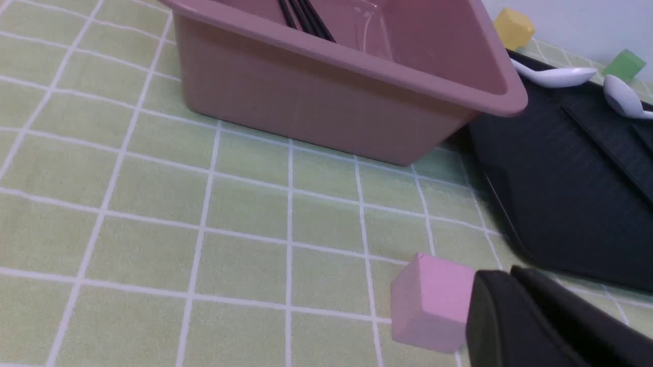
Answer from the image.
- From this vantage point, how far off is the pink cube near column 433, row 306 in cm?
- I'd say 22.6 cm.
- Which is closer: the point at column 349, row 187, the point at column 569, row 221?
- The point at column 349, row 187 is closest.
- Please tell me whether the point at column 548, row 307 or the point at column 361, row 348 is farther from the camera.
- The point at column 361, row 348 is further away.
